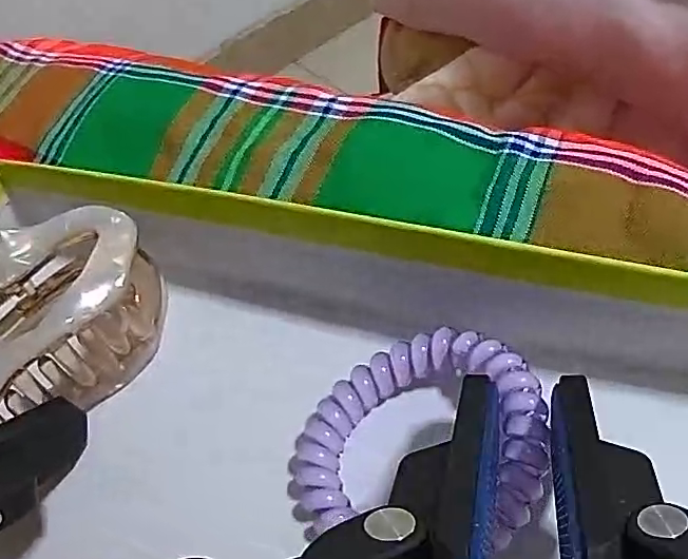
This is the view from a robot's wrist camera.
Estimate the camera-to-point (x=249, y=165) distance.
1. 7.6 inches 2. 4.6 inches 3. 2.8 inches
1. 7.6 inches

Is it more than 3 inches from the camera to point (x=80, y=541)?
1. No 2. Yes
2. Yes

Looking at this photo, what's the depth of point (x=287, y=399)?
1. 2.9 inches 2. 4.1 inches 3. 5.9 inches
3. 5.9 inches

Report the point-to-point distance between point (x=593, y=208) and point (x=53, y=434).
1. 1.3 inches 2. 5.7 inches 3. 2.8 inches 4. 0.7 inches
2. 5.7 inches

